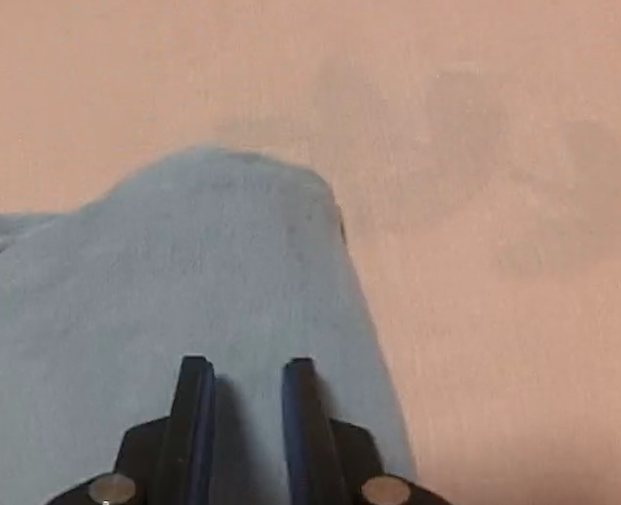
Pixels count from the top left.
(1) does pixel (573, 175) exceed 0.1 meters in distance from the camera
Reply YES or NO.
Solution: YES
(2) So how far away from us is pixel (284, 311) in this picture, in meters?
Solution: ~0.161 meters
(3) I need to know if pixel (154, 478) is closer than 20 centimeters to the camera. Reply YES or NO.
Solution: YES
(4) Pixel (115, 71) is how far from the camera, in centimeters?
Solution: ~27.3 centimeters
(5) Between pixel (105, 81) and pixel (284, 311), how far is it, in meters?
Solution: ~0.173 meters
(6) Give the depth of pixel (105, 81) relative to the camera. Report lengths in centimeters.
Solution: ~26.9 centimeters
